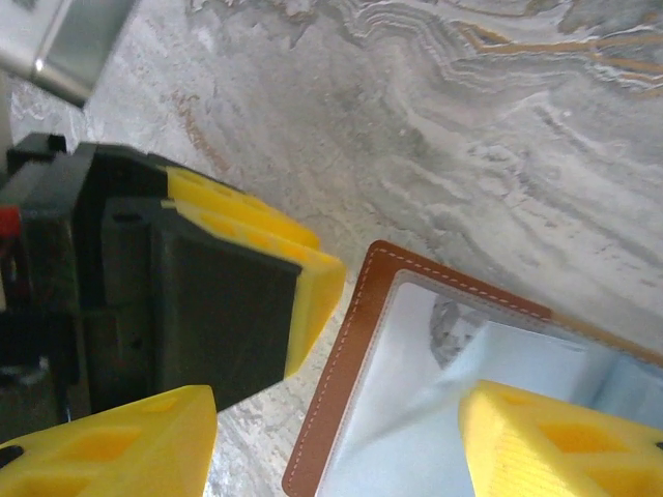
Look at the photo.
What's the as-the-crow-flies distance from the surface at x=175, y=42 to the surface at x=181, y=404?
9.0 inches
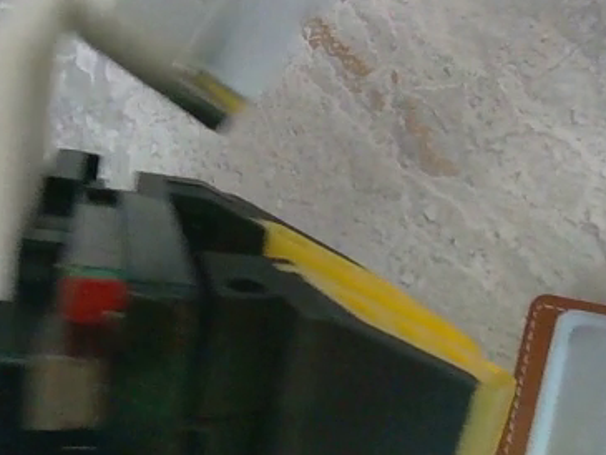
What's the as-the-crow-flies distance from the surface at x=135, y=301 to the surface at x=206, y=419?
1.0 inches
